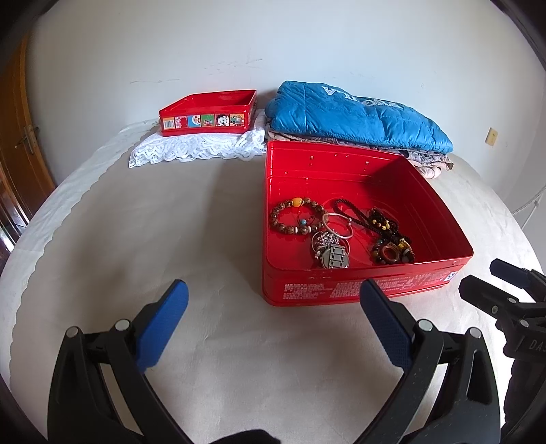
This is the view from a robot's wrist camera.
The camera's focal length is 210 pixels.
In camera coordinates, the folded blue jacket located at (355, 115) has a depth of 0.38m.
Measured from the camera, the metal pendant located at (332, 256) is 0.21m away.
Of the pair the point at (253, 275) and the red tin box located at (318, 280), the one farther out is the point at (253, 275).
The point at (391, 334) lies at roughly 0.07m from the camera.
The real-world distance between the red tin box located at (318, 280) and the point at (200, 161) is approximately 0.33m.
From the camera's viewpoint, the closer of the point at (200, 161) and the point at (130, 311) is the point at (130, 311).
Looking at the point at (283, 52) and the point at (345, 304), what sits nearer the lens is the point at (345, 304).
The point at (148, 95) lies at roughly 0.55m from the camera.
